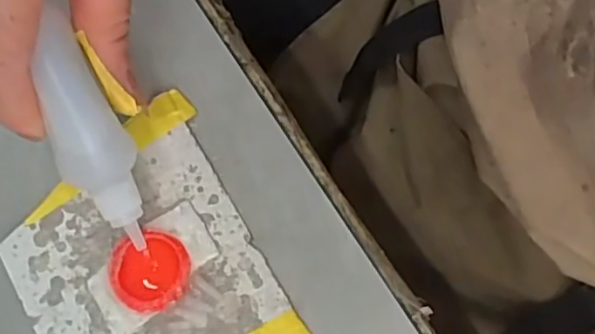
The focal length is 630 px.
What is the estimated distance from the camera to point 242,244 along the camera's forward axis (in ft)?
0.800

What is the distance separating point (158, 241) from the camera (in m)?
0.240

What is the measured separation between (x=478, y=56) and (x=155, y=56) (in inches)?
5.47

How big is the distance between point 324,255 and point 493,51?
0.369 ft

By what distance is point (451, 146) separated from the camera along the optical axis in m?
0.366

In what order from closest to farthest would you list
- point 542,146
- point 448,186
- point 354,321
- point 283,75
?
1. point 354,321
2. point 542,146
3. point 448,186
4. point 283,75

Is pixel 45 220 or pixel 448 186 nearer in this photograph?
pixel 45 220

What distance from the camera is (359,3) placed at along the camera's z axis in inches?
18.10

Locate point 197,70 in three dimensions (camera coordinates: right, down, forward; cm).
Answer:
(-4.2, -4.1, 26.6)

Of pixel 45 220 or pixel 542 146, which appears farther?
pixel 542 146

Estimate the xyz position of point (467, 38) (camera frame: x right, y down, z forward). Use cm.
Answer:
(7.3, -5.5, 27.1)

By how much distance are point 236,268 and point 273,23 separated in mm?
283

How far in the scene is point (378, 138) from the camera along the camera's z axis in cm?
40.1

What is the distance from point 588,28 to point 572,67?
17 mm

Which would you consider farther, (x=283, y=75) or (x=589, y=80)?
(x=283, y=75)

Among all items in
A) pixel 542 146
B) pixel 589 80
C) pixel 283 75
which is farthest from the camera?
pixel 283 75

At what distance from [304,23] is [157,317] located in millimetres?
301

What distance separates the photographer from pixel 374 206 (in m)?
0.431

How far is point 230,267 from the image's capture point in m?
0.242

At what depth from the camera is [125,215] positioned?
0.756 feet

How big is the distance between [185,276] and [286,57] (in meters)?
0.268

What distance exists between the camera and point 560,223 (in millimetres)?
280

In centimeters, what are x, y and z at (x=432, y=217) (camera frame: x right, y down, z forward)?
(7.9, 3.0, 36.8)
